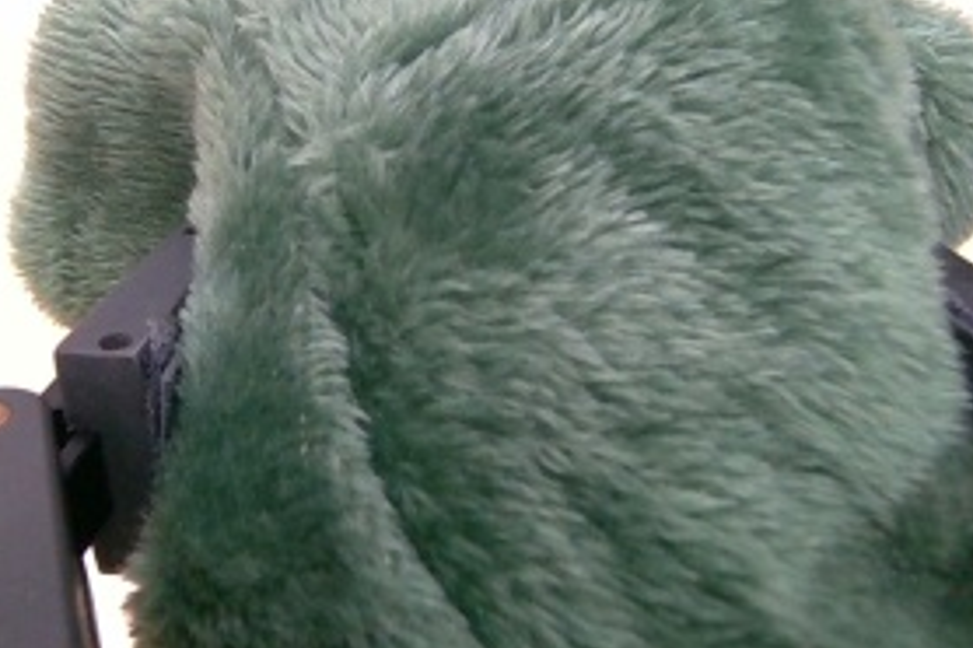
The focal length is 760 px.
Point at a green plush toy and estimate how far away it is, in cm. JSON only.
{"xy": [540, 278], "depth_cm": 6.5}
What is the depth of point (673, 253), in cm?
6.5
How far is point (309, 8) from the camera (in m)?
0.075
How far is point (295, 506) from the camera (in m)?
0.063
